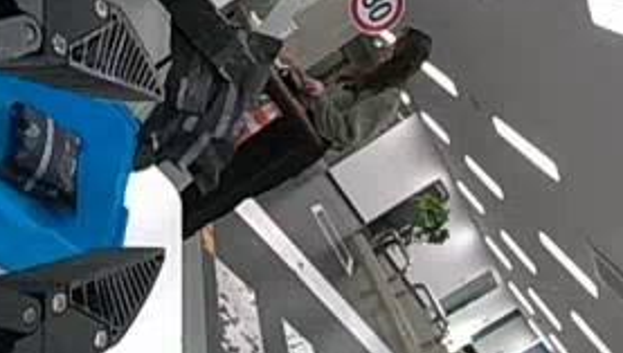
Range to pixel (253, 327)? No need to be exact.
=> Roughly 278 cm
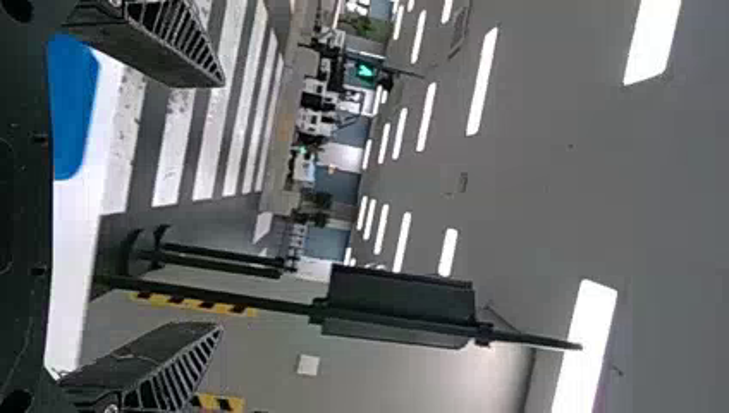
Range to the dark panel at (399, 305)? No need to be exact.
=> Roughly 171 cm
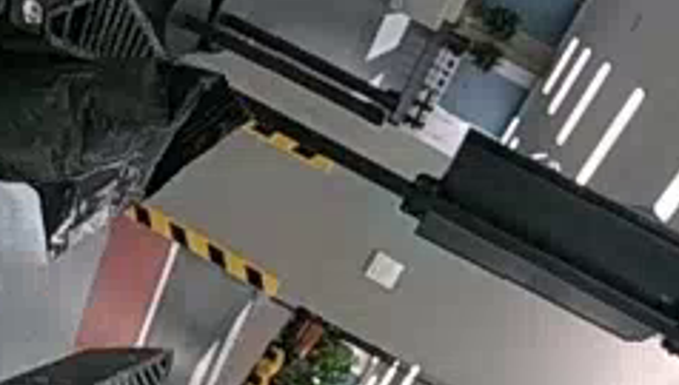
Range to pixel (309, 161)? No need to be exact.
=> Roughly 243 cm
